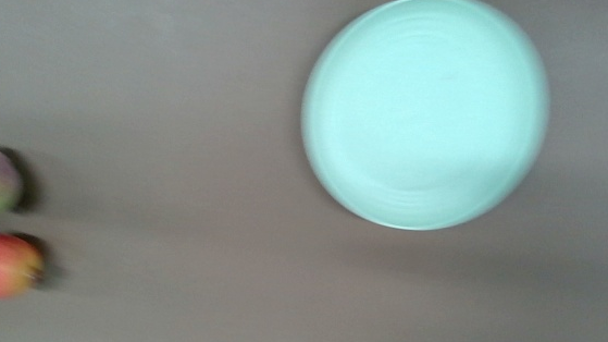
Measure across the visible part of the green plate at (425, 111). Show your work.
True span: about 24.8 cm
Opposite edges: (301, 112), (548, 112)
Span in pixels = 548 - 301 = 247 px
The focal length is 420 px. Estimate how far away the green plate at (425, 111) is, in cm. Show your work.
Distance from the camera = focal length * true span / span in pixels = 420 * 24.8 / 247 = 42.2 cm
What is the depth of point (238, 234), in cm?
49.8
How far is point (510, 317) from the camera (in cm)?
48.8
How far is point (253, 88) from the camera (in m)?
0.45
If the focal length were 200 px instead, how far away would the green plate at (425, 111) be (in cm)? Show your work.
Distance from the camera = focal length * true span / span in pixels = 200 * 24.8 / 247 = 20.1 cm
